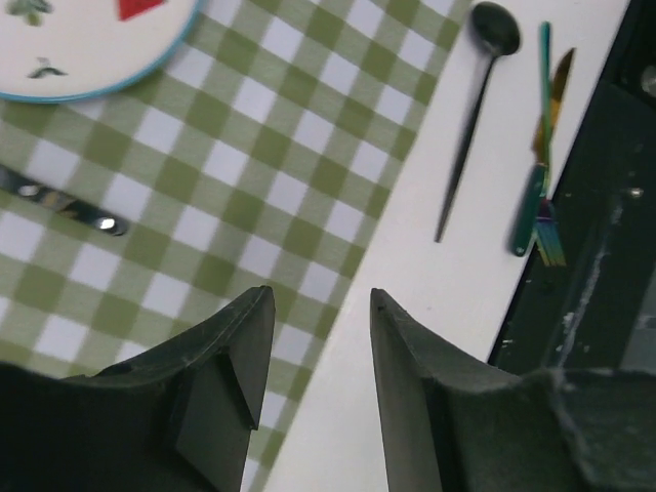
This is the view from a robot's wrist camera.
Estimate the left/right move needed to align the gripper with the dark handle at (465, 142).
right 0.111 meters
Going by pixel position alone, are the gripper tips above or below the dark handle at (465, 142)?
below
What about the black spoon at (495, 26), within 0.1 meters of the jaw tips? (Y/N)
N
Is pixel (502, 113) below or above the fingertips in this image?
above
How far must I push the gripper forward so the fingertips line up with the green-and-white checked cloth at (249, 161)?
0.146 meters
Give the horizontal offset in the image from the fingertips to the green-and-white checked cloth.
left 0.056 meters
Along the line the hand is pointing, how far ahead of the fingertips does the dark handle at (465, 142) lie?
0.193 meters
